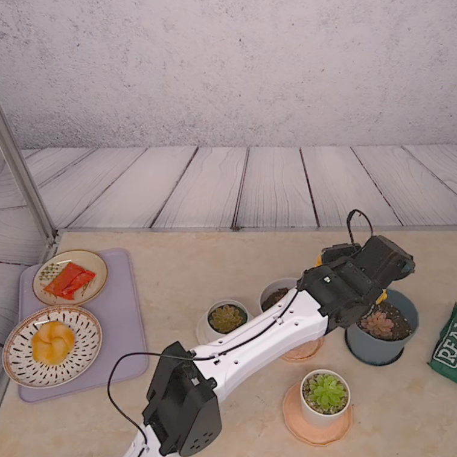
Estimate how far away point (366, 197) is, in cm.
118.9
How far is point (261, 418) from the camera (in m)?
0.90
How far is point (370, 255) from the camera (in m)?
0.64
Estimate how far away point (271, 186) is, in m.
1.16
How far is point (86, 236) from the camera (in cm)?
124.4
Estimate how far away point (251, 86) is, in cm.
96.9
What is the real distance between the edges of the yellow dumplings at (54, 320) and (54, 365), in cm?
9.7
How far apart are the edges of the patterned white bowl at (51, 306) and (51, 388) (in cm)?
18.9
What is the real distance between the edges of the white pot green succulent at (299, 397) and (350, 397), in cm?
9.3
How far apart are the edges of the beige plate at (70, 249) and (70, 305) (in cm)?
15.1
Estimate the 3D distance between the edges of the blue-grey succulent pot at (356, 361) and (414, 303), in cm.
16.9
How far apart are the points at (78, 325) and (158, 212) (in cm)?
37.2
